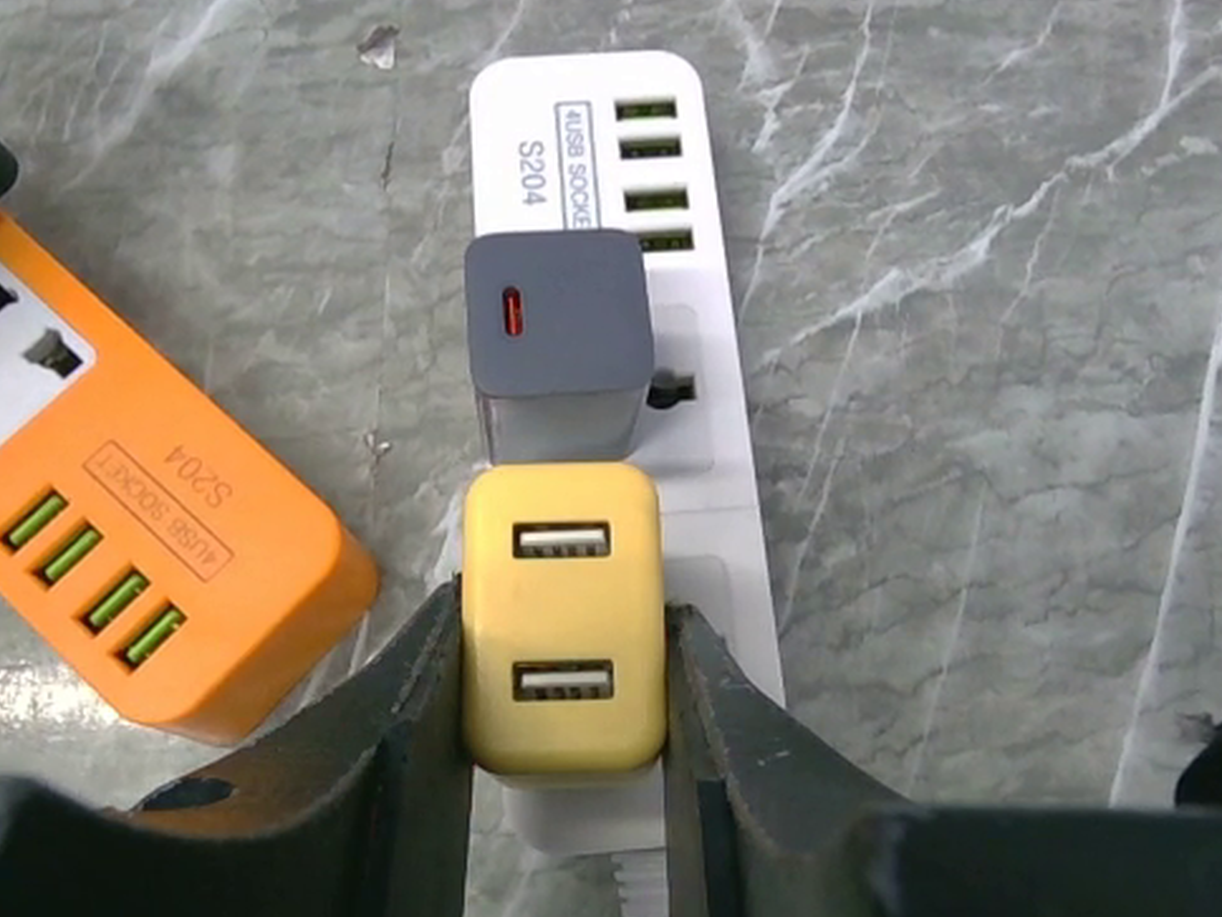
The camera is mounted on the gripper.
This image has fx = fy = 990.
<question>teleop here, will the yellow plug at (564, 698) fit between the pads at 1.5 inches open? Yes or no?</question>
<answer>Yes.</answer>
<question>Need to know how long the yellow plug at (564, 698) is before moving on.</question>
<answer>Approximately 1.6 inches.</answer>
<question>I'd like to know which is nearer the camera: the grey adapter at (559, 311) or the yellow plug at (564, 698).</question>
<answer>The yellow plug.</answer>
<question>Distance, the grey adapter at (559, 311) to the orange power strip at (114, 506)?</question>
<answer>Approximately 3.5 inches.</answer>
